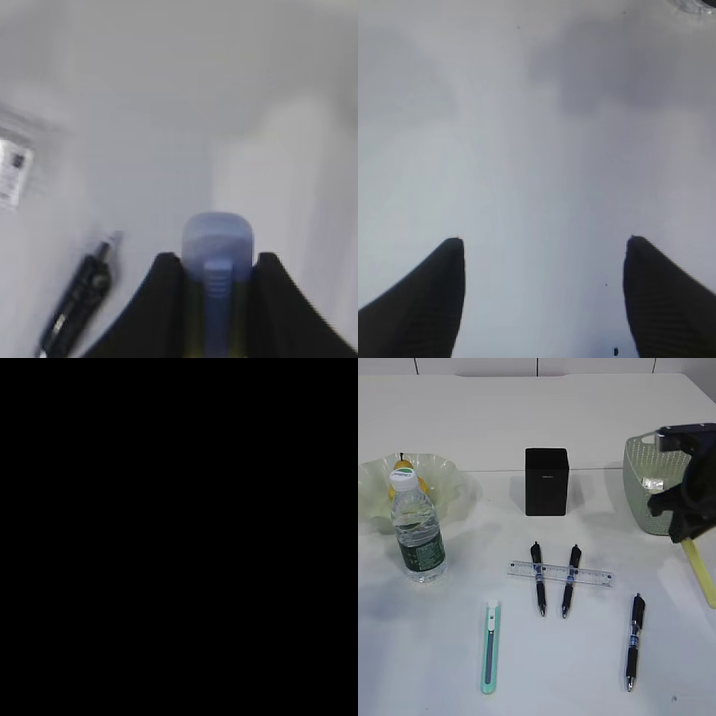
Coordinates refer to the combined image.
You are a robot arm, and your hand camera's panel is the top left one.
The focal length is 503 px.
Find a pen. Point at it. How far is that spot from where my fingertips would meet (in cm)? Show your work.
Where the fingertips would meet: pixel (213, 267), depth: about 12.1 cm
Pen: pixel (65, 328), depth: about 21.6 cm
Ahead = object depth - fingertip depth = 21.6 - 12.1 = 9.5 cm
Right of the fingertips: about -6.4 cm
Down from the fingertips: about 4.6 cm
Total distance = sqrt(ahead^2 + right^2 + down^2) = sqrt(9.5^2 + (-6.4)^2 + 4.6^2) = 12.3 cm
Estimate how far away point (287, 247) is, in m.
0.219
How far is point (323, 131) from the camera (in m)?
0.212
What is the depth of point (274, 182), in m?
0.216
